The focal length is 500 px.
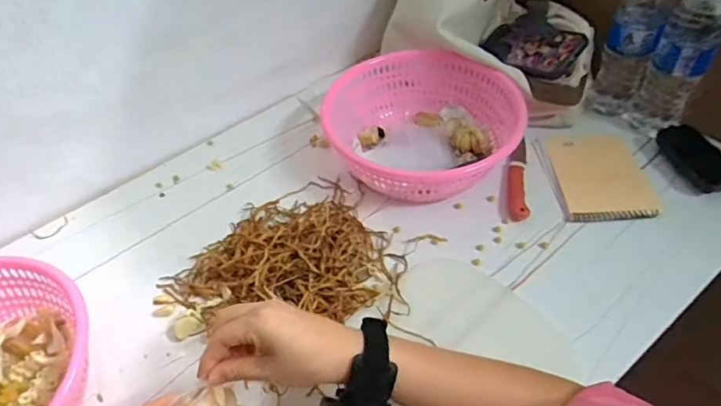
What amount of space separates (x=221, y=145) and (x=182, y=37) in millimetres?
161

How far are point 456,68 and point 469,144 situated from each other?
0.394ft

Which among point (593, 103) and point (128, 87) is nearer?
point (128, 87)

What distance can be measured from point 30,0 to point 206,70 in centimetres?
22.9

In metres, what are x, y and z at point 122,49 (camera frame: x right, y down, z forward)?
(-0.296, -0.190, 0.615)

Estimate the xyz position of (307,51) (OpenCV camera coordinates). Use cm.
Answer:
(-8.4, -23.5, 78.3)

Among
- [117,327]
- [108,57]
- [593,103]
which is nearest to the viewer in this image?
[117,327]

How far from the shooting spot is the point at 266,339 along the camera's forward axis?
0.39 metres

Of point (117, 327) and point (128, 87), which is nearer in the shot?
point (117, 327)

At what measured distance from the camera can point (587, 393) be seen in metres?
0.38

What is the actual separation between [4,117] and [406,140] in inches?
19.63

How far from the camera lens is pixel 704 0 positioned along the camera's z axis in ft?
1.97

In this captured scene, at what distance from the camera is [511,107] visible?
66.6 centimetres

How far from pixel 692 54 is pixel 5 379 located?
2.754 ft

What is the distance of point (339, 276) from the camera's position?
0.56 m

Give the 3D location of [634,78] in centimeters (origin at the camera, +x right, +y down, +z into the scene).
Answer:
(37.4, -17.0, 71.3)

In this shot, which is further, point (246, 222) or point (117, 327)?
point (246, 222)

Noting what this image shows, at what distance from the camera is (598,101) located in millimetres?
768

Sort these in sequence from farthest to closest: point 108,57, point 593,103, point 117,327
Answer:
point 593,103, point 108,57, point 117,327

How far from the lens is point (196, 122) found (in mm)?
735

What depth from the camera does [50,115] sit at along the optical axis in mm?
590

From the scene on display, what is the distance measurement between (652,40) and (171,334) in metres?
0.68

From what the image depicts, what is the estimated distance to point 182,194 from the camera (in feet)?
2.24
